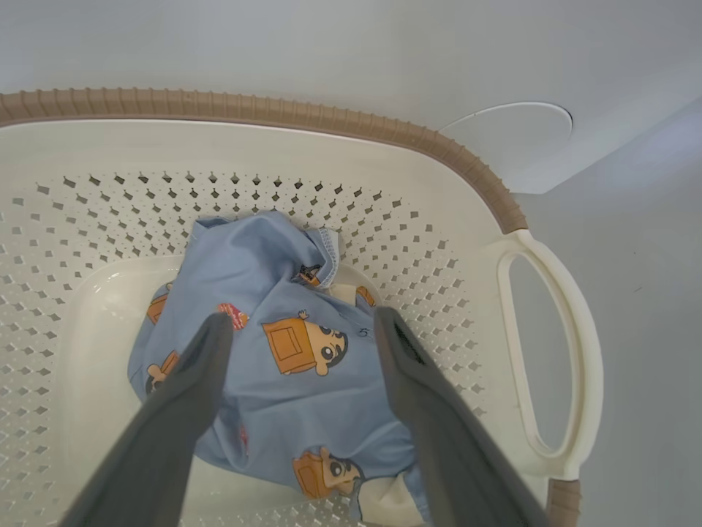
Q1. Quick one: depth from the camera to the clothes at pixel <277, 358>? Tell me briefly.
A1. Depth: 22.8 cm.

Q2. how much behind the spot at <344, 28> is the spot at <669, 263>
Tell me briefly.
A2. Depth difference is 27.1 cm.

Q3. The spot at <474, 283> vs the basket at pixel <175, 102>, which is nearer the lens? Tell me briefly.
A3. The basket at pixel <175, 102>, it seems.

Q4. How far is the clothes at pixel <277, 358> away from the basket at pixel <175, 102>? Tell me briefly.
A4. They're about 15.6 cm apart.

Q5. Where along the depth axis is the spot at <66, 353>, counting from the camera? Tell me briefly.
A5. Somewhere near 23.2 cm.

